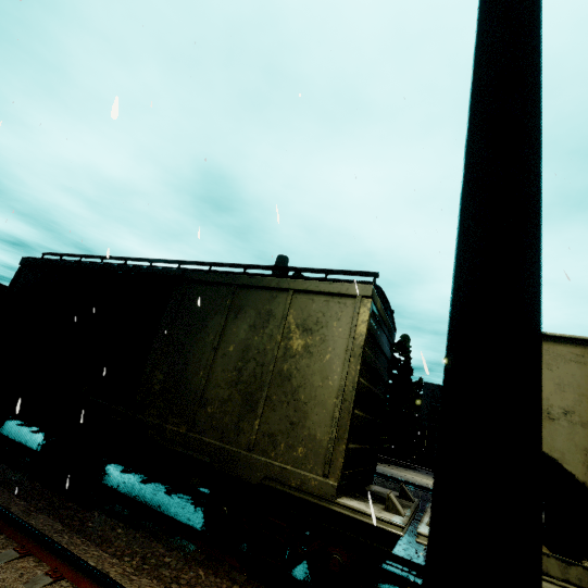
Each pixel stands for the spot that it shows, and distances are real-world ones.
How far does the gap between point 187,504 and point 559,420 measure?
7454 mm

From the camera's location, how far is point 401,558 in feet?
27.2

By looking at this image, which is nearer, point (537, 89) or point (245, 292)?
point (537, 89)

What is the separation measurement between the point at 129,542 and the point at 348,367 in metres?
4.46

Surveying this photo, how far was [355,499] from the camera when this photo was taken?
18.3ft

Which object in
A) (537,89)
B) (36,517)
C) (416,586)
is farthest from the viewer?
(416,586)

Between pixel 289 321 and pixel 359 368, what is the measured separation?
158 cm

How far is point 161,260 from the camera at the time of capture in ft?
29.7

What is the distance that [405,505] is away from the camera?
611cm

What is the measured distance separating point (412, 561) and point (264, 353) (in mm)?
6236

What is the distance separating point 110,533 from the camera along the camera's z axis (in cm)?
581

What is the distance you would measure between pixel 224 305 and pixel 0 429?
8468 mm

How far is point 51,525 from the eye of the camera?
222 inches

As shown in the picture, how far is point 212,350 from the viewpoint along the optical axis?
6.86m

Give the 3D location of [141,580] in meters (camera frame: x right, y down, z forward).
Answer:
(-2.06, 3.87, 4.82)

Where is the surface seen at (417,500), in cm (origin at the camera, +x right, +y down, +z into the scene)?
(244, 408, 700)

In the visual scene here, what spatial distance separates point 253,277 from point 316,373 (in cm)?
239

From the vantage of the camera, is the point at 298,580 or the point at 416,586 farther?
the point at 416,586

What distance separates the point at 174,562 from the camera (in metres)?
5.38

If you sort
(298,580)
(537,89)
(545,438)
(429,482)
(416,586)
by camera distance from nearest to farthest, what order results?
1. (537,89)
2. (545,438)
3. (298,580)
4. (416,586)
5. (429,482)

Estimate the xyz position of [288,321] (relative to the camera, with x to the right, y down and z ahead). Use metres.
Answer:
(-0.11, 0.51, 6.53)

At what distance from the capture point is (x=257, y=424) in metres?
5.95

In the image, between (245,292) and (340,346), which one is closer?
(340,346)
